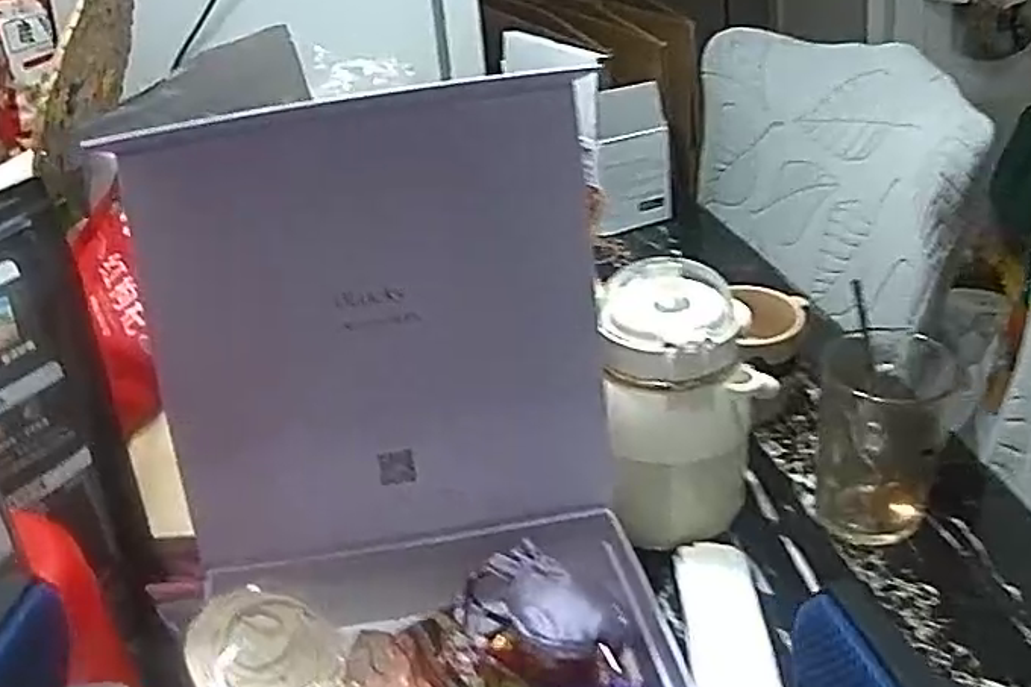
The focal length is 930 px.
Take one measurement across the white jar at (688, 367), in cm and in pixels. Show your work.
True size ≈ 16.2 cm
Endpoints: (679, 258), (703, 538)
Size in pixels = √((703 − 679)² + (538 − 258)²) = 281 px
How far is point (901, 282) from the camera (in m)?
0.685
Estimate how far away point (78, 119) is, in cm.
70.5
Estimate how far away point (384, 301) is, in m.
0.453
